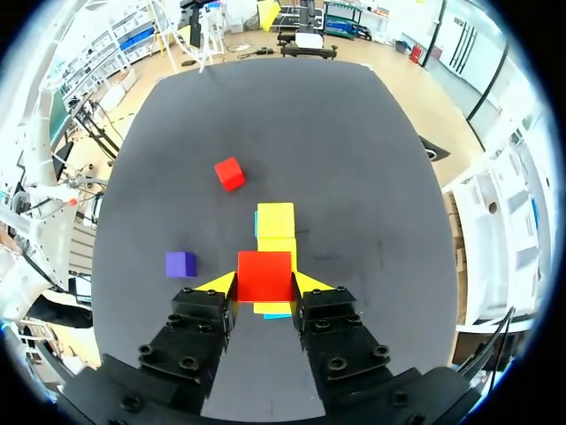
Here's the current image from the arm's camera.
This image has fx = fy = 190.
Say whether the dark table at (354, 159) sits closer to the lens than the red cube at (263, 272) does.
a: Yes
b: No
b: No
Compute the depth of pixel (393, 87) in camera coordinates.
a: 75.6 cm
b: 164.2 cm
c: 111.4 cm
b: 164.2 cm
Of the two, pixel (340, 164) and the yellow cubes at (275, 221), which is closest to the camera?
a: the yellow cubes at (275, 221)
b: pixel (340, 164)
a: the yellow cubes at (275, 221)
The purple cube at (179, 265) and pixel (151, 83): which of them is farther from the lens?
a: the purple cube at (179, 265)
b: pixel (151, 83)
b: pixel (151, 83)
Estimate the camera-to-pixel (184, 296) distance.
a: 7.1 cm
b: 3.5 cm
a: 7.1 cm
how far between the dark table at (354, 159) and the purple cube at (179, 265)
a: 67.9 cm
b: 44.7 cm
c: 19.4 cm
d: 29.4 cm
d: 29.4 cm
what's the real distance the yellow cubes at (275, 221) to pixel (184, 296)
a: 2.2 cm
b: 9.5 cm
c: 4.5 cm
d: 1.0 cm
b: 9.5 cm
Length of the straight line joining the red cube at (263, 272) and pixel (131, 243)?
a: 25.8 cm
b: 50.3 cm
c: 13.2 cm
a: 25.8 cm
